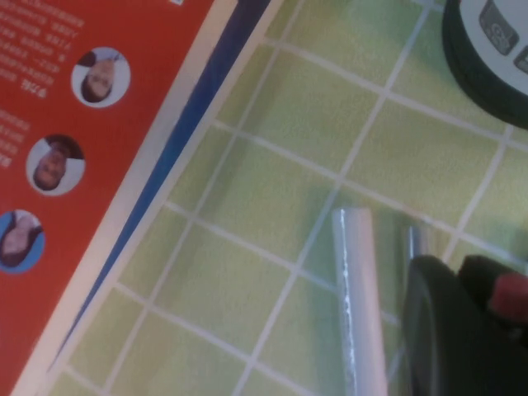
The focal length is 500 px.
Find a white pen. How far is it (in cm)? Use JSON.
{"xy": [356, 290], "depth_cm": 18.2}
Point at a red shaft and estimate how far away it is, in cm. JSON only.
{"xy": [511, 294], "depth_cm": 9.1}
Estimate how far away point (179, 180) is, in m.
0.211
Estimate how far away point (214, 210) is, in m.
0.207
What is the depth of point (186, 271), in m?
0.206
